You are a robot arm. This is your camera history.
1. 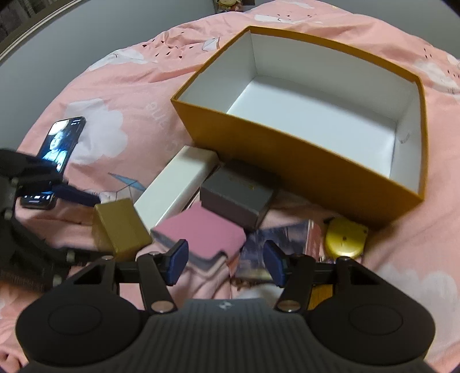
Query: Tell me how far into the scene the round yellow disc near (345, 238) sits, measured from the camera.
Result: 23.2 cm
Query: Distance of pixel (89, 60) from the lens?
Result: 95.9 cm
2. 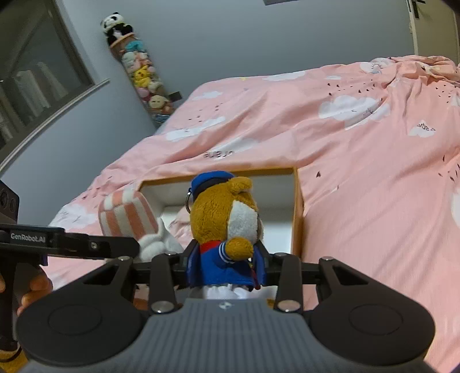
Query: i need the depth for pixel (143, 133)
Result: 202.2 cm
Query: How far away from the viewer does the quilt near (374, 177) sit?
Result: 27.8 cm
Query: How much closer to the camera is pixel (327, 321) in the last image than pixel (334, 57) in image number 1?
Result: 21.6 cm
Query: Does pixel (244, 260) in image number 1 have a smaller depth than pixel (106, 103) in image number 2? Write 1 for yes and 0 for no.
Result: 1
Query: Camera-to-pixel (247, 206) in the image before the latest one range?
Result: 23.2 cm
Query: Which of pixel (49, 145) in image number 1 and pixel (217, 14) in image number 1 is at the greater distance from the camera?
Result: Pixel (217, 14) in image number 1
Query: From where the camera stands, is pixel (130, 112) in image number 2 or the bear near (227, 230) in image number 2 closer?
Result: The bear near (227, 230) in image number 2
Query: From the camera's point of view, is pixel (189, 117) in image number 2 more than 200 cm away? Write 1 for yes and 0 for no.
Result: 0
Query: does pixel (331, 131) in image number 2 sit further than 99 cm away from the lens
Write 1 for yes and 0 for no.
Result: 0
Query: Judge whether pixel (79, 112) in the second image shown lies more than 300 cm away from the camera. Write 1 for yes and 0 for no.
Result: 0
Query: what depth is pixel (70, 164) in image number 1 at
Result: 23.6 cm
